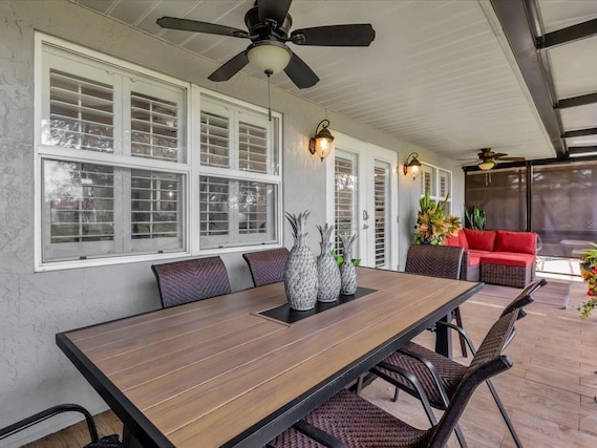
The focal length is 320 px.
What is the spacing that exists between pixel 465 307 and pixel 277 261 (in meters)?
2.95

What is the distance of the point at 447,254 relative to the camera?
2.84 metres

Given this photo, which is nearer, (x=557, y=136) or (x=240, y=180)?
(x=240, y=180)

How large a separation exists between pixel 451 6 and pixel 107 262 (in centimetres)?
277

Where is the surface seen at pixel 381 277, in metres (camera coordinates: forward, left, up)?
(2.49, -0.64, -0.42)

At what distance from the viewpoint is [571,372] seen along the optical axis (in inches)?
97.7

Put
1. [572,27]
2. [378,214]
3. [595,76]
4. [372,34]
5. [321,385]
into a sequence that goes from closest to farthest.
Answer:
[321,385] < [372,34] < [572,27] < [595,76] < [378,214]

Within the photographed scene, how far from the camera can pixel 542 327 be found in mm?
3429

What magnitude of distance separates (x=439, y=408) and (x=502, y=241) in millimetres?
5740

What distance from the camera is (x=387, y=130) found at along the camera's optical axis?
4.91 meters

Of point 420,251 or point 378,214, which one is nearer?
point 420,251

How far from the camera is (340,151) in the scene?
4271mm

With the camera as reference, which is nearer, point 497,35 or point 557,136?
point 497,35

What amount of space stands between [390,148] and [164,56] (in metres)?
3.74

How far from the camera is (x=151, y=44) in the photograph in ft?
7.66

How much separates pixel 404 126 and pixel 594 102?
6.81 ft

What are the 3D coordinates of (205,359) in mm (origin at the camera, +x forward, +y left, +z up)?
(1104, 327, -474)

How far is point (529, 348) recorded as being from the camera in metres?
2.91

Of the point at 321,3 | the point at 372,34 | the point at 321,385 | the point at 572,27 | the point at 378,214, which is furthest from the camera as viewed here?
the point at 378,214

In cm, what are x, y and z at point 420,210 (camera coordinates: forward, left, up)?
(581, -220, 25)

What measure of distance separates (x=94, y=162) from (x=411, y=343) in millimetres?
2255

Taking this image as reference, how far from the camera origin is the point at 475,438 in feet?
5.86

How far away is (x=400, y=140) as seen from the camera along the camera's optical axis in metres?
5.40
